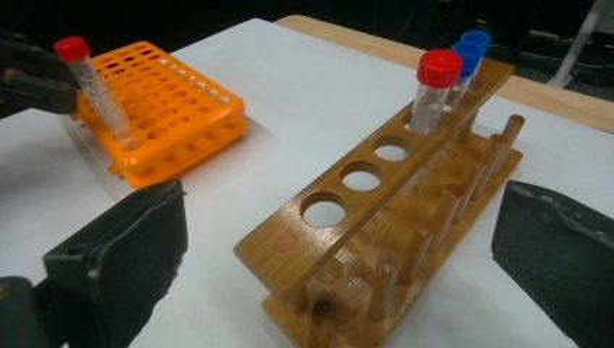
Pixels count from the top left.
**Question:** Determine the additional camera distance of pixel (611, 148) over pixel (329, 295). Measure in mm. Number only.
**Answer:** 88

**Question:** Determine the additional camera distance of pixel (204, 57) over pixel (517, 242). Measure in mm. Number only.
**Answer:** 414

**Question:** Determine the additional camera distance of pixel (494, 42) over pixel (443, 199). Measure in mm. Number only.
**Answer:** 1556

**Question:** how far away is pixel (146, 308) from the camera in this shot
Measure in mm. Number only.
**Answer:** 70

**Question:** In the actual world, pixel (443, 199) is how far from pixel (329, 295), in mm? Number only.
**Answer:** 90

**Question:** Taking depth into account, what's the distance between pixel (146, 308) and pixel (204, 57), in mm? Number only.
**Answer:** 487

